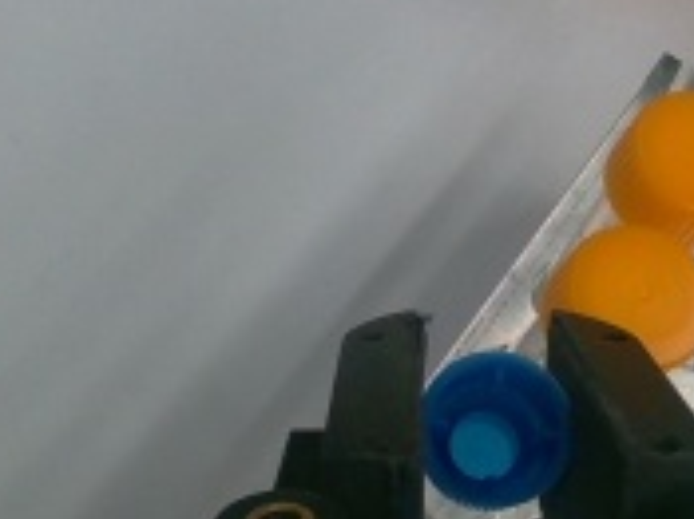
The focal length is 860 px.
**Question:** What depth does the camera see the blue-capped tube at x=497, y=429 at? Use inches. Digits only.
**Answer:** 3.4

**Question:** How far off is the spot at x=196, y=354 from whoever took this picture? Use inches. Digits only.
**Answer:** 9.3

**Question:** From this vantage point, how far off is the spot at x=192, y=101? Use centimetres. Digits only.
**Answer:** 26.7

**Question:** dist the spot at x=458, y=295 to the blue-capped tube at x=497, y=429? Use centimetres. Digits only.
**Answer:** 16.1

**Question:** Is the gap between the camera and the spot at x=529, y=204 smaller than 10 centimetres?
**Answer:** No.

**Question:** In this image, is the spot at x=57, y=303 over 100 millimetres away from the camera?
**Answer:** Yes.

